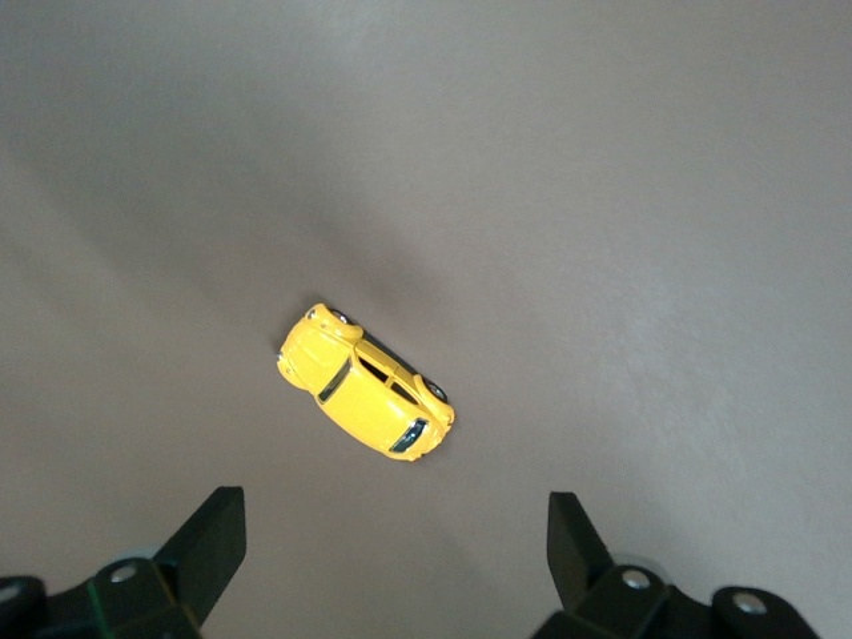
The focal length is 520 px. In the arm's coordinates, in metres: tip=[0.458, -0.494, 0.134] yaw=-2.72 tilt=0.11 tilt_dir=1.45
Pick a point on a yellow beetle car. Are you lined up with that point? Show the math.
Yellow beetle car: at (377, 398)
Spot straight below the gripper: (424, 399)
Gap right in the picture ≈ -0.023 m
Gap up in the picture ≈ 0.005 m
Picture right, in the arm's axes = (cos(yaw), sin(yaw)) = (cos(-2.72), sin(-2.72)) = (-0.912, -0.409)
Picture up, in the arm's axes = (-sin(yaw), cos(yaw)) = (0.409, -0.912)
Move = gap right × picture right + gap up × picture up = -0.023 × (-0.912, -0.409) + 0.005 × (0.409, -0.912) = (0.023, 0.005) m
New position = tip + move = (0.458, -0.494) + (0.023, 0.005) = (0.481, -0.489) m
Length of the move = √(0.023² + 0.005²) = 0.024 m
Lined up (within 0.02 m)? 0.024 ≥ 0.02, so no
